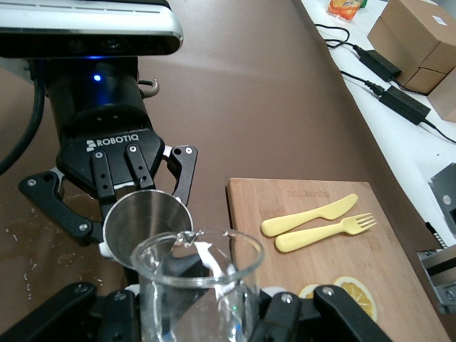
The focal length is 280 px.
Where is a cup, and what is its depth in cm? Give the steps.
Location: (200, 291)
Endpoints: (140, 286), (258, 286)
Apparent span = 258 - 140 = 118 px
Real span ≈ 5.0 cm
Distance from the camera = focal length * real span / apparent span = 280 * 5.0 / 118 = 11.9 cm
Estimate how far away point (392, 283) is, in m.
0.349
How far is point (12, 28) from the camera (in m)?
0.137
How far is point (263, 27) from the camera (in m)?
0.748
